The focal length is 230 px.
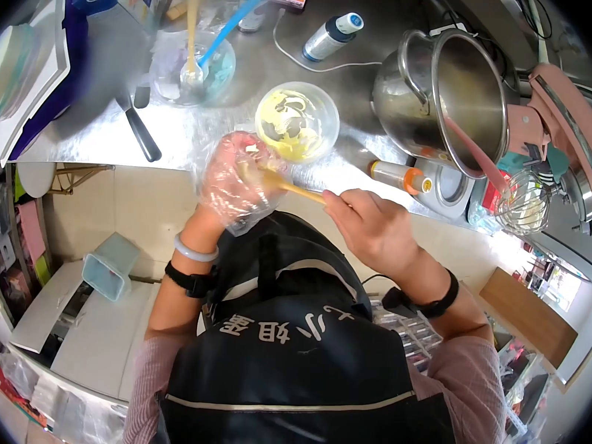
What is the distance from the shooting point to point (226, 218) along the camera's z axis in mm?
246

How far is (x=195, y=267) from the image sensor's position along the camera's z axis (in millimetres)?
281

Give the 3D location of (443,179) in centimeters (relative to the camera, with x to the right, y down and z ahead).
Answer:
(36.3, -10.6, 46.9)

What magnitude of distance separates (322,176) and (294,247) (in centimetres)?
14.3

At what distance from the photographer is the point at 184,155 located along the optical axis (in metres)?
0.339

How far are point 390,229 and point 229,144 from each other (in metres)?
0.186

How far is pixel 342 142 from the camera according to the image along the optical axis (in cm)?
41.1

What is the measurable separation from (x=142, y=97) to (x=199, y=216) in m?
0.251

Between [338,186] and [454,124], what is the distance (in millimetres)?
255

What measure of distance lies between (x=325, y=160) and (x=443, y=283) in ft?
0.958

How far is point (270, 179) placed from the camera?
0.890 feet

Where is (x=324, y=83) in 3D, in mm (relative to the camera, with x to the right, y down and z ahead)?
(55, -258, 364)

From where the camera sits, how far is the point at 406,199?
1.647ft

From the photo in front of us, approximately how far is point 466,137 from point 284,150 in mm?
308

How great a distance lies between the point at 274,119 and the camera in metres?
0.358

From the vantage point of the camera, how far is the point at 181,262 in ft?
0.909

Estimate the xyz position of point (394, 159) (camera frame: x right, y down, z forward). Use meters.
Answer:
(0.216, -0.138, 0.454)

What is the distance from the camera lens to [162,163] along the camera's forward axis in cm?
33.5
